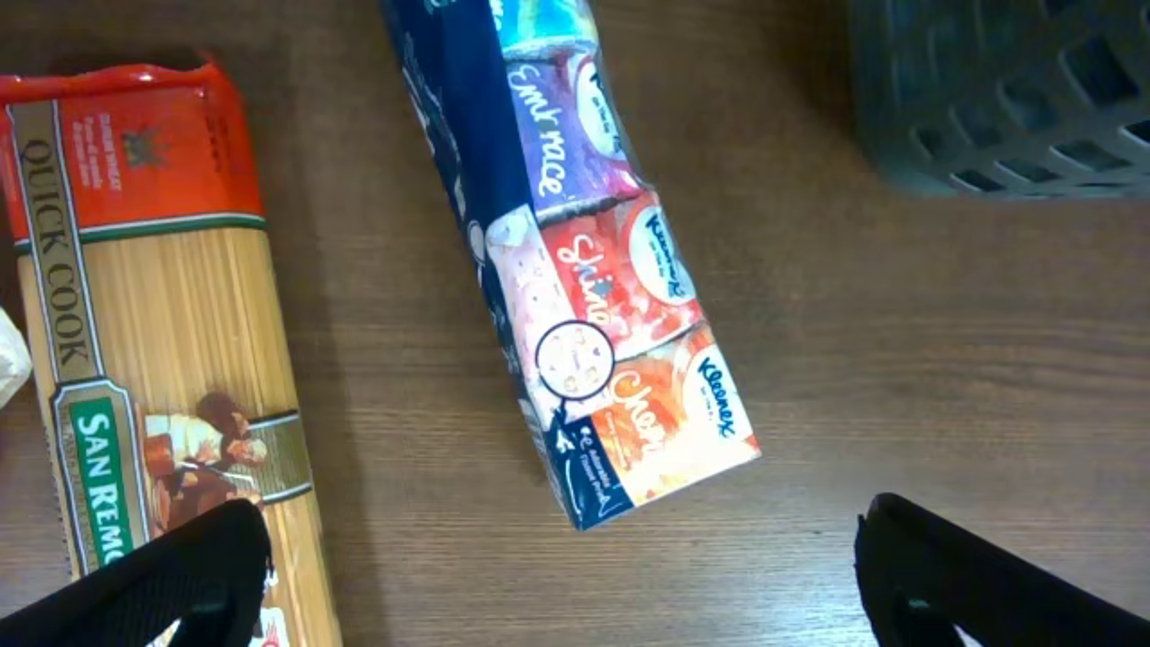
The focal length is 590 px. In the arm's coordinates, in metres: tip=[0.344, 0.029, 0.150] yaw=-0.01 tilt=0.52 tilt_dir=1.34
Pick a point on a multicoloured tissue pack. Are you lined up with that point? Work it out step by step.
Multicoloured tissue pack: pixel (629, 394)
Going straight down, the gripper lands at: (533, 438)
Gap right in the picture ≈ 0.033 m
Gap up in the picture ≈ 0.016 m
Picture right, in the arm's axes = (cos(yaw), sin(yaw)) = (cos(-0.01), sin(-0.01)) = (1.000, -0.010)
Picture up, in the arm's axes = (-sin(yaw), cos(yaw)) = (0.010, 1.000)
Move = gap right × picture right + gap up × picture up = 0.033 × (1.000, -0.010) + 0.016 × (0.010, 1.000) = (0.033, 0.016) m
New position = tip + move = (0.344, 0.029) + (0.033, 0.016) = (0.377, 0.045) m
Distance to move = √(0.033² + 0.016²) = 0.037 m
Lined up (within 0.02 m)? 0.037 ≥ 0.02, so no
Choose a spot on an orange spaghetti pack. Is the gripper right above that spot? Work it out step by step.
Orange spaghetti pack: pixel (169, 403)
Going straight down, the gripper lands at: (533, 438)
Gap right in the picture ≈ -0.129 m
Gap up in the picture ≈ 0.011 m
Picture right, in the arm's axes = (cos(yaw), sin(yaw)) = (cos(-0.01), sin(-0.01)) = (1.000, -0.010)
Picture up, in the arm's axes = (-sin(yaw), cos(yaw)) = (0.010, 1.000)
Move = gap right × picture right + gap up × picture up = -0.129 × (1.000, -0.010) + 0.011 × (0.010, 1.000) = (-0.129, 0.012) m
New position = tip + move = (0.344, 0.029) + (-0.129, 0.012) = (0.215, 0.041) m
Distance to move = √((-0.129)² + 0.012²) = 0.130 m
Lined up (within 0.02 m)? 0.130 ≥ 0.02, so no
